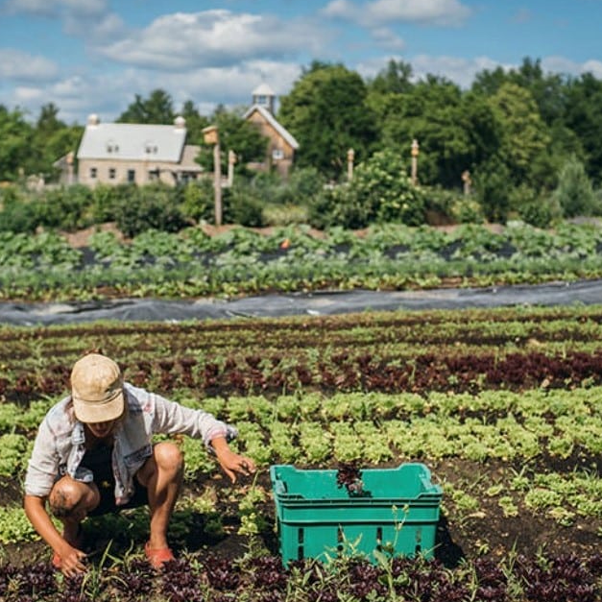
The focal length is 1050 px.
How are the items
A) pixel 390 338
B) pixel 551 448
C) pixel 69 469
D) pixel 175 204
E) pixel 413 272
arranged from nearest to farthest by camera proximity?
pixel 69 469, pixel 551 448, pixel 390 338, pixel 413 272, pixel 175 204

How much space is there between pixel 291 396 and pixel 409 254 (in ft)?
40.8

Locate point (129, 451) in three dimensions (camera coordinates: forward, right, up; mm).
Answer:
(5540, -908, -796)

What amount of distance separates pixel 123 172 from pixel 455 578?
6935cm

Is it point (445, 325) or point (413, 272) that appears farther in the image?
point (413, 272)

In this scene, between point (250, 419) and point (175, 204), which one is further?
point (175, 204)

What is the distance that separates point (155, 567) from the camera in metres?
5.59

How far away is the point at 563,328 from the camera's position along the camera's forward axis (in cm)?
1309

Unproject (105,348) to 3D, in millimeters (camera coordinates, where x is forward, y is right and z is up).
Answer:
(12678, -2369, -569)

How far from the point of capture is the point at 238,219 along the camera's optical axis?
1068 inches

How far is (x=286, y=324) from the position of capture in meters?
14.4

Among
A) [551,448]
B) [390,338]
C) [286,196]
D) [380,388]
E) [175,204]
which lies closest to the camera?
[551,448]

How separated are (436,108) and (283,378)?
57328 millimetres

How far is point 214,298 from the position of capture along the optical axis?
17.9 meters

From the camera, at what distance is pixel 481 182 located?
32.3m

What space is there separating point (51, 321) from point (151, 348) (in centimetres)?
377

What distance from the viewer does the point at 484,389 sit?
32.4 feet

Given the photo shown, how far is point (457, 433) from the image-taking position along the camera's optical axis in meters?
8.11

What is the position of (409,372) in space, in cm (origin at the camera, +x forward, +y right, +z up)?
(1040, 108, -70)

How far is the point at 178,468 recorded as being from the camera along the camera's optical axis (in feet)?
18.4

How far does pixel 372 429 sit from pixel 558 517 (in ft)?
6.84

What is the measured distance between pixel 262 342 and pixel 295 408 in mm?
3884
